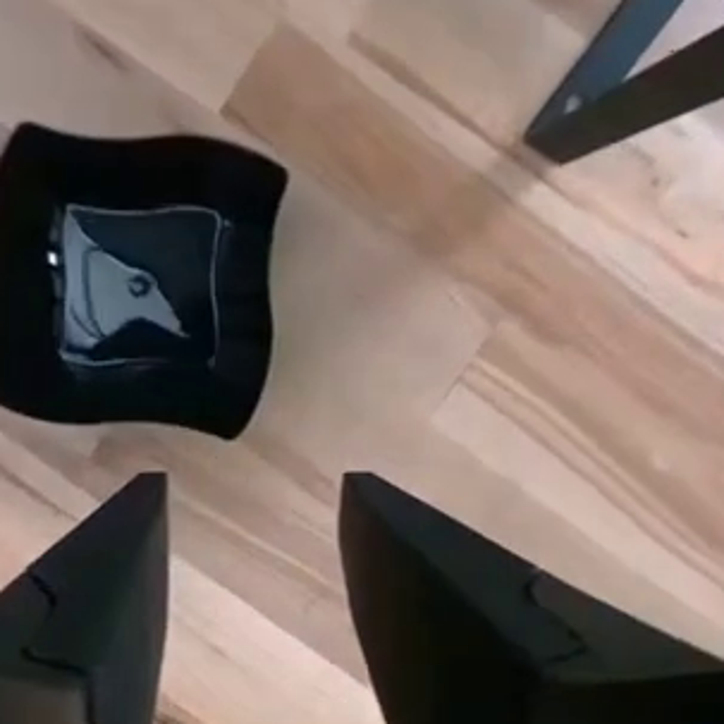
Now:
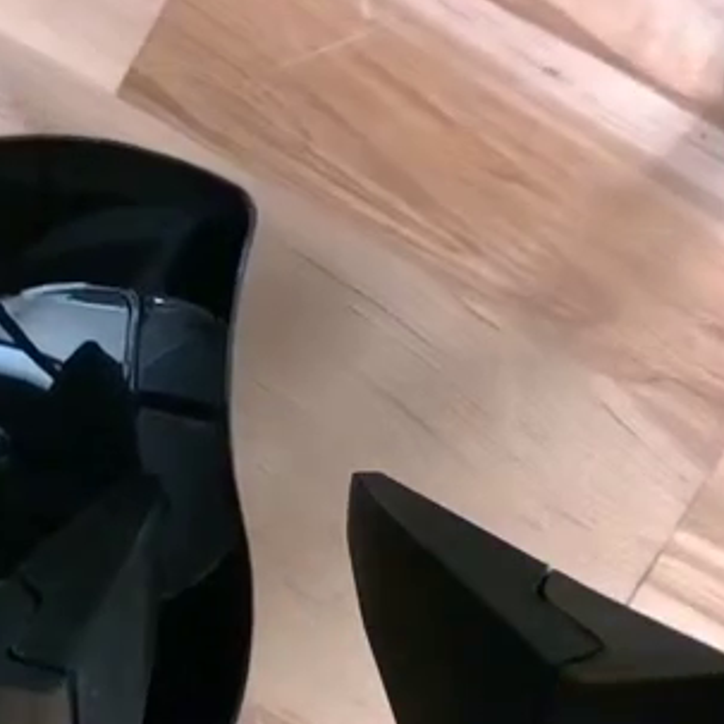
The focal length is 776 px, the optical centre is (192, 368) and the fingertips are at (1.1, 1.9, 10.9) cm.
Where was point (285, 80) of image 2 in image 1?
[302, 115]
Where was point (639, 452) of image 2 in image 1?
[460, 315]
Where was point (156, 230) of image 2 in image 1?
[237, 185]
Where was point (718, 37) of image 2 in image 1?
[513, 116]
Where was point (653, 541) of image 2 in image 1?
[464, 360]
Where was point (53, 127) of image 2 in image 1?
[187, 128]
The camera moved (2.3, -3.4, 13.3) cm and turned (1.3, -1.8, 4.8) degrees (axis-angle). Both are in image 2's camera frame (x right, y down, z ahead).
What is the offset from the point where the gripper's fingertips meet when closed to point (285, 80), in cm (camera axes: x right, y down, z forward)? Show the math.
Match in image 1: (302, 115)
Lens distortion: small
Corrected for the turn = (302, 115) rotated by (-1.3, 1.8, -4.8) degrees = (305, 124)
Parallax in y = 124 − 80 = 44 px
Pixels from centre = 124 − 368 = -244 px
Depth = (focal length × move down − pixels from centre × move ahead) / parallax = (776 × (-3.4) − (-244) × 13.3) / 44 = (-2638.4 − (-3245.2)) / 44 = 606.8 / 44 = 13.8 cm
Right of the camera = (x − centre x) × depth / focal length = (285 − 192) × 13.8 / 776 = 1.7 cm
Down from the camera = (y − centre y) × depth / focal length = (80 − 368) × 13.8 / 776 = -5.1 cm
From the fingertips = (right, down, depth) − fingertips = (1.7, -5.1, 13.8) − (1.1, 1.9, 10.9) = (0.6, -7.0, 2.9) cm
Would closing now pinch that exact spot? no
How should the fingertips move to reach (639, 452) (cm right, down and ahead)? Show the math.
Match in image 1: (460, 315)
Lens distortion: small
Corrected for the turn = (460, 315) rotated by (-1.3, 1.8, -4.8) degrees = (482, 309)
Parallax in x = 482 − 639 = -157 px
Pixels from centre = 482 − 192 = 290 px
Depth = (focal length × move right − pixels from centre × move ahead) / parallax = (776 × 2.3 − 290 × 13.3) / (-157) = (1784.8 − 3857) / (-157) = -2072.2 / (-157) = 13.2 cm
Right of the camera = (x − centre x) × depth / focal length = (639 − 192) × 13.2 / 776 = 7.6 cm
Down from the camera = (y − centre y) × depth / focal length = (452 − 368) × 13.2 / 776 = 1.4 cm
From the fingertips = (right, down, depth) − fingertips = (7.6, 1.4, 13.2) − (1.1, 1.9, 10.9) = (6.5, -0.5, 2.3) cm
Would closing now pinch that exact spot? no
